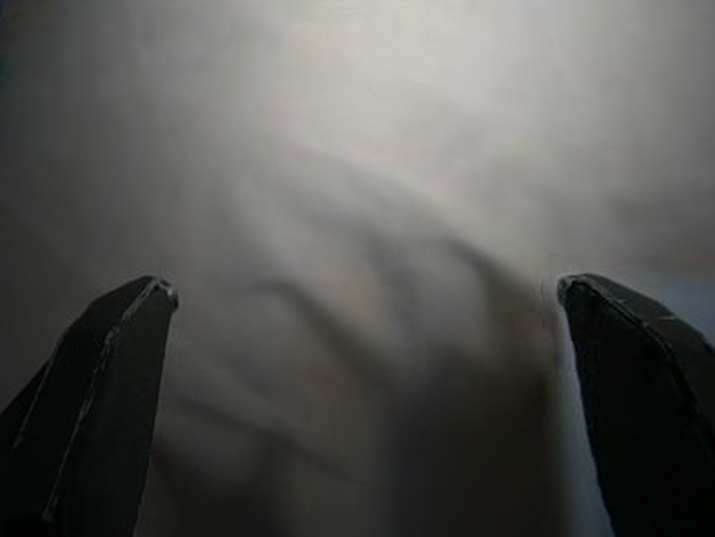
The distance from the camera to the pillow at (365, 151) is 20.3 cm.
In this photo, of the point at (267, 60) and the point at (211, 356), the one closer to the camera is the point at (211, 356).
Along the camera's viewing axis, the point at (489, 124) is 21.0 cm out.
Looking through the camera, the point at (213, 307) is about 18.5 cm away.
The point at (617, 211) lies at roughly 19.9 cm from the camera.
